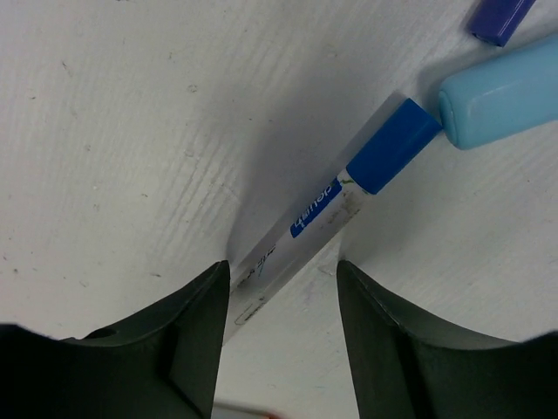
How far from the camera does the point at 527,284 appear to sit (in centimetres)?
14.5

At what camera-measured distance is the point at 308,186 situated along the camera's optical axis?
13.3 centimetres

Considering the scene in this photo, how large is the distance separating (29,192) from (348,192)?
0.135 metres

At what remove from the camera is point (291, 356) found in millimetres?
179

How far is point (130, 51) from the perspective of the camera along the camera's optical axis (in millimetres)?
116

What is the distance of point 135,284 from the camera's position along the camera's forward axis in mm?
165

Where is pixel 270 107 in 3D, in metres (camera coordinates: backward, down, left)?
(-0.121, -0.038, 0.005)

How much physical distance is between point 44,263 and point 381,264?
15.8cm

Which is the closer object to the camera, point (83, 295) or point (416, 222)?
point (416, 222)

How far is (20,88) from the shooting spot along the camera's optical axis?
0.125 m

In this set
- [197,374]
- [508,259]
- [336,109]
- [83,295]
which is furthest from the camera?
[83,295]

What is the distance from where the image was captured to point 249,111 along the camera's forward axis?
122mm

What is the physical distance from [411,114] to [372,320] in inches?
2.48

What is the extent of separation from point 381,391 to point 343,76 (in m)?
0.095

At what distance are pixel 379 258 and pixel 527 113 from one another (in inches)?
2.91

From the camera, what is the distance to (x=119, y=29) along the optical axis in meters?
0.113

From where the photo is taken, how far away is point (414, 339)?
2.66 inches

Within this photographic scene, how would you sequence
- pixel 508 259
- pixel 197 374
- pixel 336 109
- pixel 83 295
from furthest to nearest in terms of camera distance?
pixel 83 295, pixel 508 259, pixel 336 109, pixel 197 374

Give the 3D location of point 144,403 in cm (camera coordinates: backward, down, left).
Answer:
(-6.6, 3.7, 2.8)

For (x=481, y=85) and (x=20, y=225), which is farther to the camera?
(x=20, y=225)

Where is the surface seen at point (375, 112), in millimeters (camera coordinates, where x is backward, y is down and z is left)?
(-118, -35, -31)

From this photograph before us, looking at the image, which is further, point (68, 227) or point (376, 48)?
point (68, 227)

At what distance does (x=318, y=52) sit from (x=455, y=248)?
0.307 feet
